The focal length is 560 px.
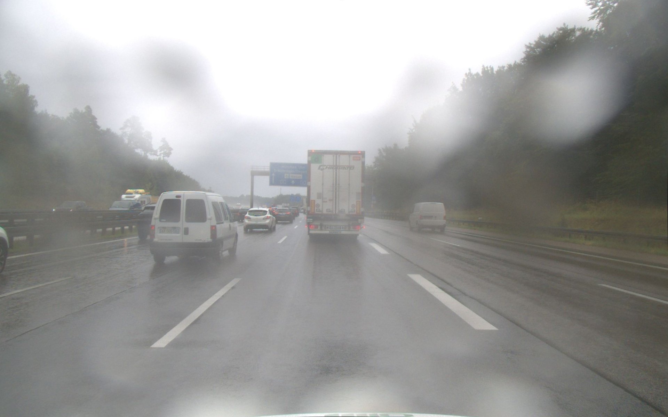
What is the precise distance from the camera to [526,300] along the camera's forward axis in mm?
9571

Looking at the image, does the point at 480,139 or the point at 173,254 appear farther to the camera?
the point at 480,139

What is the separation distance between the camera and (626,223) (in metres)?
29.9

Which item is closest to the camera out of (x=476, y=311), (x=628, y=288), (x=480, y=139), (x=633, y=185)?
(x=476, y=311)

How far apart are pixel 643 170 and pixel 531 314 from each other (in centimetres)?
3584

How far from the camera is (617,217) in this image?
3140 centimetres

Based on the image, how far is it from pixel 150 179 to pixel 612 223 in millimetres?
26146

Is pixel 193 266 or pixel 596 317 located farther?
pixel 193 266

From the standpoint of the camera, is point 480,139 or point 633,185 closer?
point 633,185

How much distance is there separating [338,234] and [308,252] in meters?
1.54

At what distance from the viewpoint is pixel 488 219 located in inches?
2112

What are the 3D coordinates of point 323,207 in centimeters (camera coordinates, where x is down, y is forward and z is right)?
(10, 2516, -70)

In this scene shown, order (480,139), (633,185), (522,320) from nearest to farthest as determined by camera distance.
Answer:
(522,320) → (633,185) → (480,139)

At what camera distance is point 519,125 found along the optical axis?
54679mm

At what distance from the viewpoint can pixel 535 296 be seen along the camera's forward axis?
1015 centimetres

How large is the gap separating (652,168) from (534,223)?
29.4ft

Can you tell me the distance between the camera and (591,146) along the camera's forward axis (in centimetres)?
5053

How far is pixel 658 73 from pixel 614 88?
996 centimetres

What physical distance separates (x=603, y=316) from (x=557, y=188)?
52792mm

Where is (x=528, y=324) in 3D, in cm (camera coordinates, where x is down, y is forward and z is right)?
(154, 760, 255)

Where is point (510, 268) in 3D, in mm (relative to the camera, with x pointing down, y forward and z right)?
(1606, 14919, 4551)

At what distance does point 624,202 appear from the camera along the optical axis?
41505 millimetres

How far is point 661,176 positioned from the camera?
3951 cm
